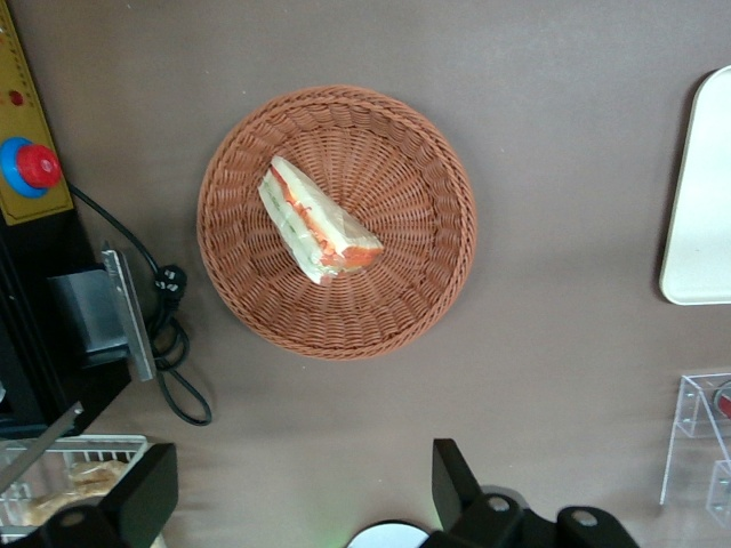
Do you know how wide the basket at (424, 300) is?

Around 29 centimetres.

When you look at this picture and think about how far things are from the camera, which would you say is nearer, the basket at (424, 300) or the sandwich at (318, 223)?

The sandwich.

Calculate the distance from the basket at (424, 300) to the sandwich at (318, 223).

Around 16 centimetres.

